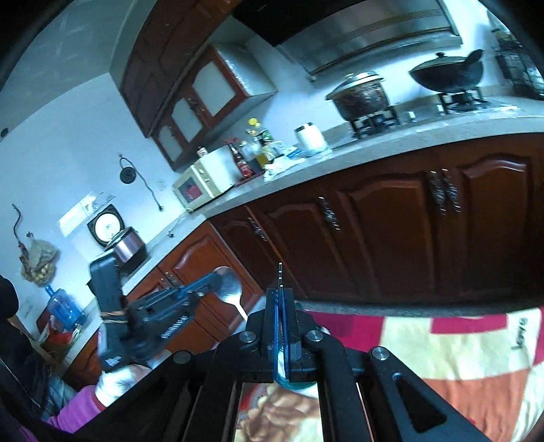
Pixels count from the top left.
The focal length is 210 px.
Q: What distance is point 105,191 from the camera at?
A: 118.4 cm
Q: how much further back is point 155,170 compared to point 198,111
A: 43.2 cm
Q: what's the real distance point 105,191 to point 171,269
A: 91.2 cm
